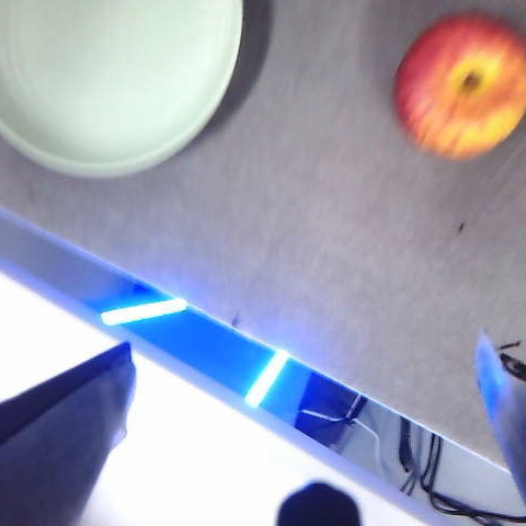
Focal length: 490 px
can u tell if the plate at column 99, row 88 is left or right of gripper The plate at column 99, row 88? left.
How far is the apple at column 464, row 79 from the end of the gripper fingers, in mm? roughly 182 mm
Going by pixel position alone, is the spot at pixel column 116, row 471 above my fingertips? No.
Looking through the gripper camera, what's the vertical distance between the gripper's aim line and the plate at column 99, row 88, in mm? That's 60 mm up, gripper frame.
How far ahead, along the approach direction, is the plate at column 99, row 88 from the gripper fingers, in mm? Around 242 mm forward.
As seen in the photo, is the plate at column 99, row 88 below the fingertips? No.
